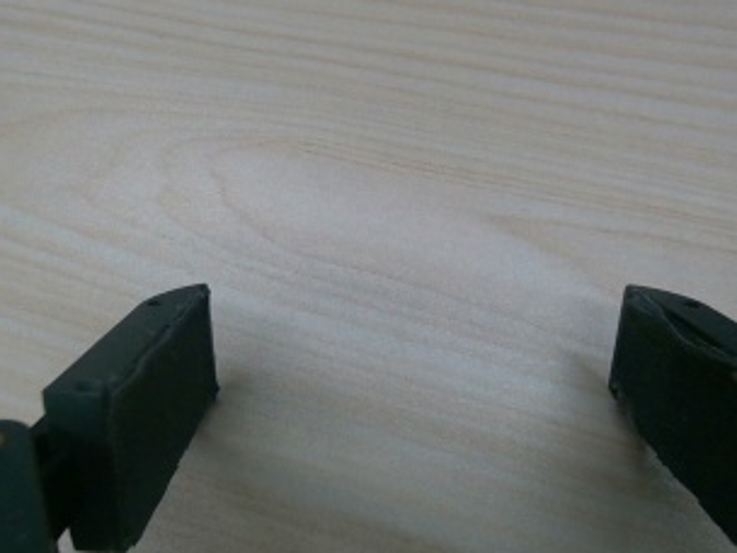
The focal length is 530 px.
The distance from the camera to the spot at pixel (621, 149) is 5.3 inches.
distance from the spot at pixel (621, 149) to the spot at pixel (609, 265) is roughly 1.4 inches
From the viewpoint of this photo, the spot at pixel (49, 369) is 4.1 inches away.
Between the spot at pixel (609, 265) and the spot at pixel (384, 47), the lens is nearest to the spot at pixel (609, 265).
For the spot at pixel (580, 282) versus the spot at pixel (35, 437), the deeper object is the spot at pixel (580, 282).
The spot at pixel (214, 384) lies at roughly 4.0 inches from the camera.
The real-world distance between the spot at pixel (214, 384) and the spot at pixel (35, 437) is approximately 1.7 inches.
